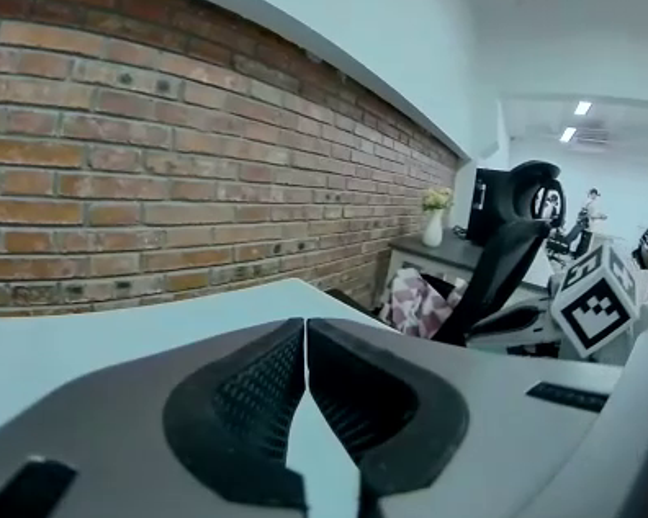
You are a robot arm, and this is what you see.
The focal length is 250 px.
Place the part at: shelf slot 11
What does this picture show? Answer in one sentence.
It shows a gripper above a pale table, with a brick wall on one side and a chair and desk in the background.
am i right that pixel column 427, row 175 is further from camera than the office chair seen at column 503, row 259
yes
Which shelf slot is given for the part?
The part should go in shelf slot 11.
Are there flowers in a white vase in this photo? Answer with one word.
Yes
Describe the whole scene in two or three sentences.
A dark gripper with two closed jaws is held over a pale table in a room with a brick wall on the left. On the right are a black chair, a checked cloth, a desk with a white vase of flowers, and a white block with black-and-white square markers. Ceiling lights are visible in the white room beyond.
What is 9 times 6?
9 times 6 is 54.
